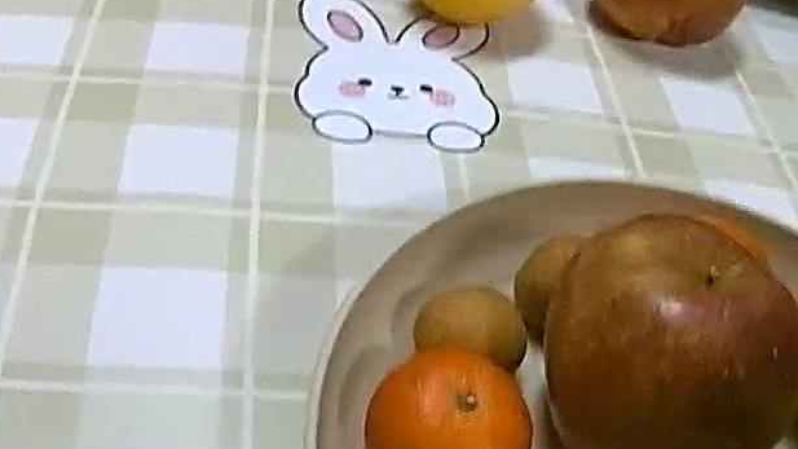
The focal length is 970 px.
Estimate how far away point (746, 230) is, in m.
0.29
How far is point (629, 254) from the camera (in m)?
0.22
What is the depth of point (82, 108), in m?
0.28
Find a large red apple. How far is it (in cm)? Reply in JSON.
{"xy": [675, 344], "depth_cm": 20.5}
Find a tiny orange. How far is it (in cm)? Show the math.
Pixel: (446, 421)
Endpoints: (364, 432), (532, 432)
Size in the image = 532 − 364 = 168 px
True size ≈ 3.7 cm
Distance = focal length × true size ÷ size in the image = 970 × 3.7 ÷ 168 = 21.4 cm
